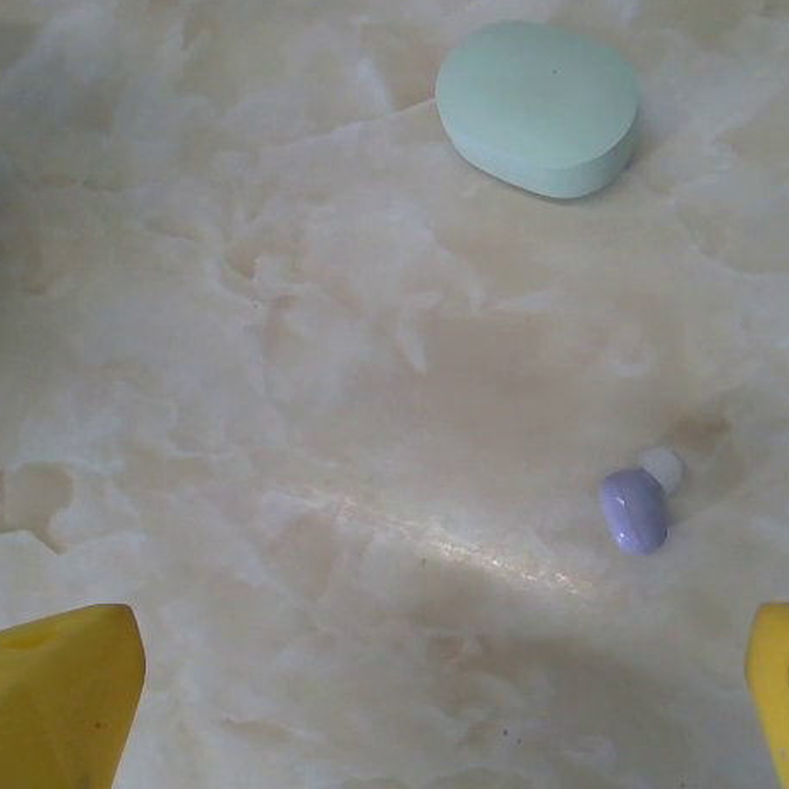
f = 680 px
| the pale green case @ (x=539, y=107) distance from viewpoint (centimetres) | 18 |
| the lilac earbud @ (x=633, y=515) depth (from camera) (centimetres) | 17 |
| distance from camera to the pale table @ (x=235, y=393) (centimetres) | 22 |
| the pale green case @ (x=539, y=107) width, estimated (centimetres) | 6 |
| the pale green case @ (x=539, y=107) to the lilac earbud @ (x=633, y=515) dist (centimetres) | 11 |
